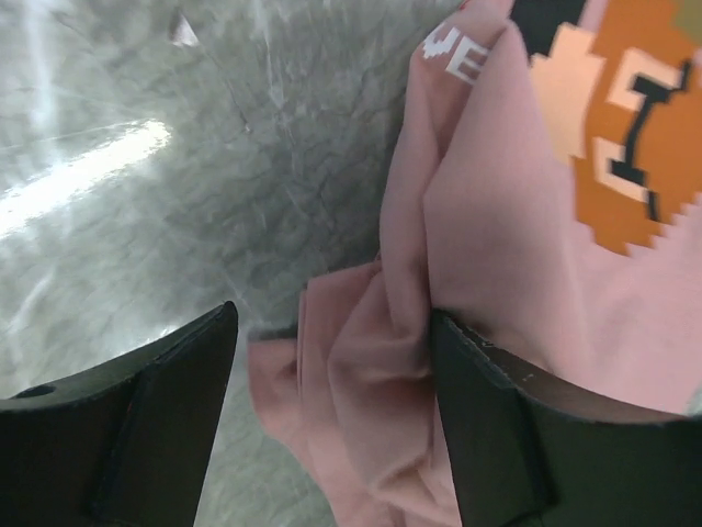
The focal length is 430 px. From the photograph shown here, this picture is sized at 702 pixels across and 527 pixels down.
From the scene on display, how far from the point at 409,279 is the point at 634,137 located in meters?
0.113

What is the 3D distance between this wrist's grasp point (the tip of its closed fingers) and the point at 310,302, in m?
0.030

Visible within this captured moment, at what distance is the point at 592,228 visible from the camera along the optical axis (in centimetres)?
17.7

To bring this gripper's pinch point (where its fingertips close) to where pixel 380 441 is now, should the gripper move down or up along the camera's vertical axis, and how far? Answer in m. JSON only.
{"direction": "down", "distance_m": 0.048}

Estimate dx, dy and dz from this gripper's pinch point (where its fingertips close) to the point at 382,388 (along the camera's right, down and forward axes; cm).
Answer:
(1.8, 2.7, 0.9)

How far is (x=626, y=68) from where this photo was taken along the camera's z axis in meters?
0.167

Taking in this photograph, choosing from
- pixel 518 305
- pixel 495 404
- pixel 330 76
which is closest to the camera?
pixel 495 404

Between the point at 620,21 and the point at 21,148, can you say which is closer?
the point at 21,148

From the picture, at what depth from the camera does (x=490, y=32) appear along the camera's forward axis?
0.471 feet

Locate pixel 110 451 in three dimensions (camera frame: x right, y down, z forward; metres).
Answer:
(-0.041, 0.032, 0.073)

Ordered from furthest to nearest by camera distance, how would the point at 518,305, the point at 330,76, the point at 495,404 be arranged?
the point at 330,76
the point at 518,305
the point at 495,404

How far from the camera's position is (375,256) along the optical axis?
0.186 meters

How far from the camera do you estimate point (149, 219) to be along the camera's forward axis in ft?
0.512

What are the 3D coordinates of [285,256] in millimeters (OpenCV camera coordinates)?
(-26, -4, 174)

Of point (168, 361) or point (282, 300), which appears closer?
point (168, 361)

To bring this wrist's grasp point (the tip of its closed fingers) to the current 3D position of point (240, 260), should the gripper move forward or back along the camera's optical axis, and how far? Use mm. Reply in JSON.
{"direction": "forward", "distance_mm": 20}

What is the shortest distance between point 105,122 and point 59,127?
0.014 meters

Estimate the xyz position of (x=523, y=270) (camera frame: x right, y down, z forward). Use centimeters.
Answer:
(5.5, 0.1, 13.5)

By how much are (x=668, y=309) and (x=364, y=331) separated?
14.2 cm

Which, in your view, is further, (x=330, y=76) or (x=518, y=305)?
(x=330, y=76)

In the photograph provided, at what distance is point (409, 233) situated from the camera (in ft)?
0.493

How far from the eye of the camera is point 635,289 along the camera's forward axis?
186mm

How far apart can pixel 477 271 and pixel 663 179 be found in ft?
0.344

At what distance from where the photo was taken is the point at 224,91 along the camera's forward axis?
0.151 meters

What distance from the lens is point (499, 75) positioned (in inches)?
5.37

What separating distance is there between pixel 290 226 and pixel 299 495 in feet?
0.444

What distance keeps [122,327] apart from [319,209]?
89 mm
